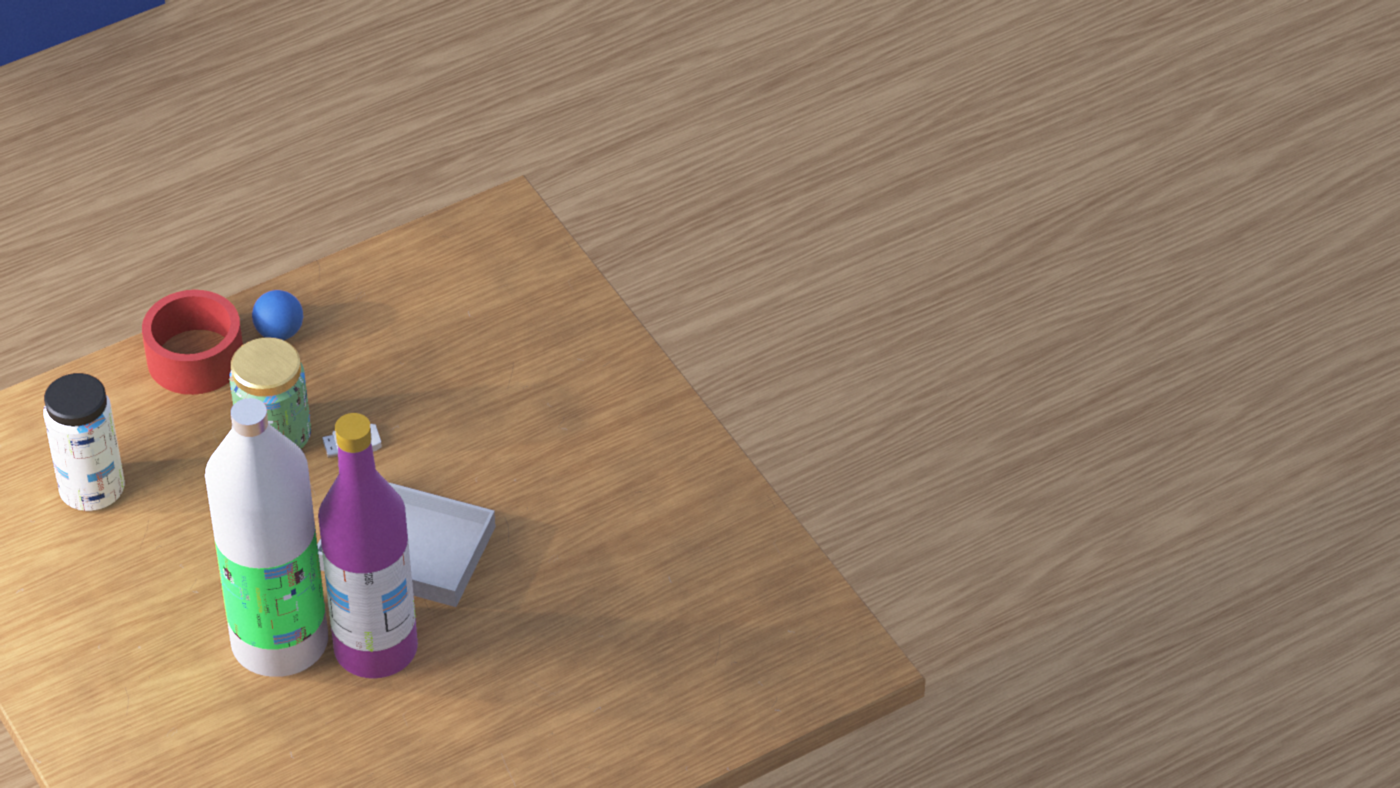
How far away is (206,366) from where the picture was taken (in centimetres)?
351.5

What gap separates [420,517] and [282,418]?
0.159m

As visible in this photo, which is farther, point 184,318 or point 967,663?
point 967,663

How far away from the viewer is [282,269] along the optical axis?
463.8 cm

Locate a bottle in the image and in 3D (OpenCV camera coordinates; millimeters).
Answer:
(267, 546), at (-373, 131, 3178)

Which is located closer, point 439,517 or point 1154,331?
point 439,517

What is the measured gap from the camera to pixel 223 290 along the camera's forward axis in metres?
4.614

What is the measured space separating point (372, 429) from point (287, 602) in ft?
0.990

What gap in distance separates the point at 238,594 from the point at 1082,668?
1.303m

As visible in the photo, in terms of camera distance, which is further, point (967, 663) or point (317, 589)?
point (967, 663)

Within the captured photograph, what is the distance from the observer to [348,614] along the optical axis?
325.0 cm

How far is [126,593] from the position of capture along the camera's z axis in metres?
3.378

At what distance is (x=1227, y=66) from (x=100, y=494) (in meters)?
1.999

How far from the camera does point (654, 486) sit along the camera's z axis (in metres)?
3.464

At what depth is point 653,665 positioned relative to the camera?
10.904 ft

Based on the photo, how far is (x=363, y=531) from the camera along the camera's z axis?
10.395 feet

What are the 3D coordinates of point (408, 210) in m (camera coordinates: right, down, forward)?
(-0.372, -0.234, 4.707)

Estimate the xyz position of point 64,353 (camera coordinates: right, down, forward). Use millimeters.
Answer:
(-783, -50, 4543)
